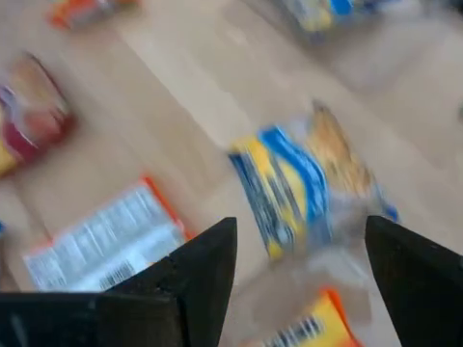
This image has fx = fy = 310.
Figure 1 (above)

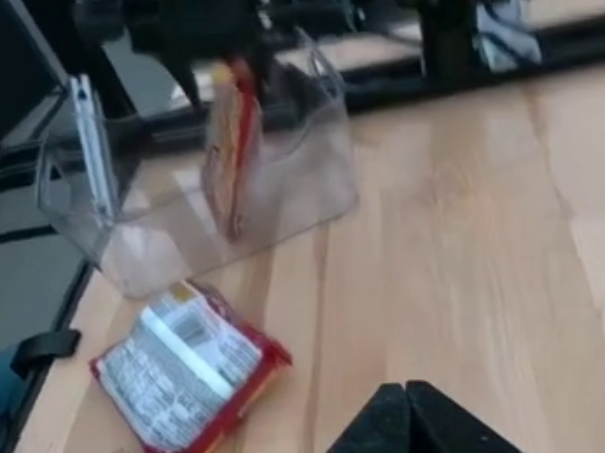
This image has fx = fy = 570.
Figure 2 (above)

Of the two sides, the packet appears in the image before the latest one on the right.
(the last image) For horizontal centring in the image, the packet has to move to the right.
